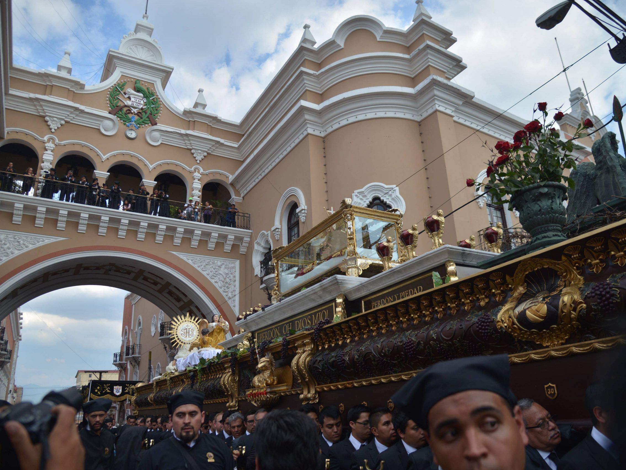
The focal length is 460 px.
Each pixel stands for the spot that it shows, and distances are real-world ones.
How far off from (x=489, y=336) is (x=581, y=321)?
2.47 ft

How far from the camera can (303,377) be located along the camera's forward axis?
612 centimetres

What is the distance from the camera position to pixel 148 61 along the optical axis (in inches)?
738

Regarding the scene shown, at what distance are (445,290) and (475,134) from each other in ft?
37.2

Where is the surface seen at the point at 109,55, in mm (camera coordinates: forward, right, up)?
(18337, -7990, 7061)

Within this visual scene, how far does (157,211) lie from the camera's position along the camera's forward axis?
1726 centimetres

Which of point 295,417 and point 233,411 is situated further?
point 233,411

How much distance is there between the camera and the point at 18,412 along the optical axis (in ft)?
3.56

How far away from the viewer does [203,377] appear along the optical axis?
988 cm

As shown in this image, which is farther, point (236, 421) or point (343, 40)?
point (343, 40)

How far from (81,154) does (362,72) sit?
34.4 ft

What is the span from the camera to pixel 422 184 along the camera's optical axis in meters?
12.9

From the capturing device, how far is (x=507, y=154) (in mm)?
4431

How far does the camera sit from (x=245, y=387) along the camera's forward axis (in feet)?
26.6

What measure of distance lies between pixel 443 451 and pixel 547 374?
7.66 feet

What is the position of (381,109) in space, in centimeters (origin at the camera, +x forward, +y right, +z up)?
(1353, 200, 367)

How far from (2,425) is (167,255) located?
53.8 ft

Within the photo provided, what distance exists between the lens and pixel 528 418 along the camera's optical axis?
299cm

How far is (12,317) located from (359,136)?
3523cm

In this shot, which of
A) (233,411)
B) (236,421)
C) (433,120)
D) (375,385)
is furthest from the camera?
(433,120)

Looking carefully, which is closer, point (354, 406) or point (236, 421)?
point (354, 406)

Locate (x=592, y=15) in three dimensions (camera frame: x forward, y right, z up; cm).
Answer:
(676, 408, 320)

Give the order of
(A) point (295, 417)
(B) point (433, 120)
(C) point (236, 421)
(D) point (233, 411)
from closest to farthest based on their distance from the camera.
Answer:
1. (A) point (295, 417)
2. (C) point (236, 421)
3. (D) point (233, 411)
4. (B) point (433, 120)
